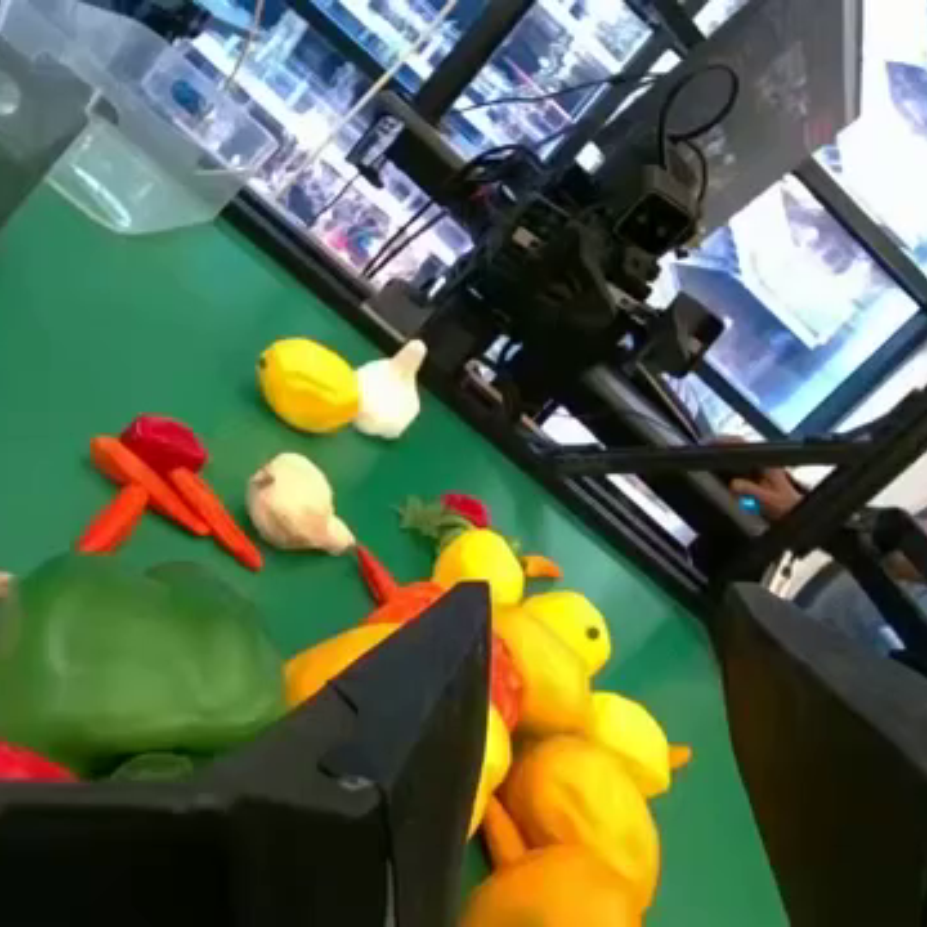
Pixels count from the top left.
Using screen coordinates where y increases downward, is the dy needed to move a cursor from the lemon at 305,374 to the orange at 557,889 positive or negative?
A. negative
B. positive
B.
If a cord tied at the lens exactly reached the orange at 557,889, would it be too short for the lemon?
A. no
B. yes
B.
Would the camera flash's light be stronger by the time it reached the lemon than at the orange at 557,889?
A. yes
B. no
B.
If the lemon were exchanged with the orange at 557,889, would the lemon have to travel rightward in the camera's view?
A. no
B. yes
B.
If the screen darkens row by row starting at the bottom, which of the green pepper at 132,668 or the lemon goes dark first?
A. the lemon
B. the green pepper
B.
If you read the image row by row starting at the bottom edge, which of the orange at 557,889 or the green pepper at 132,668 comes up first?
A. the orange
B. the green pepper
A.
